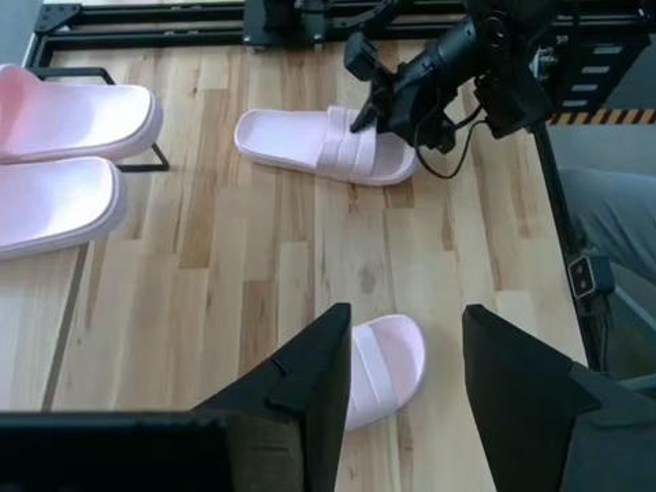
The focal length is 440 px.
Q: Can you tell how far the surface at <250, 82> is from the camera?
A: About 687 mm.
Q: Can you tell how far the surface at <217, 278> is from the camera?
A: About 563 mm.
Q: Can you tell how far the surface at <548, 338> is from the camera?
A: About 501 mm.
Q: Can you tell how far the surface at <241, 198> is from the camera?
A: About 606 mm.
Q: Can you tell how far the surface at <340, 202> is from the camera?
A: About 593 mm.
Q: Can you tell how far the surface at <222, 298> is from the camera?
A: About 552 mm.
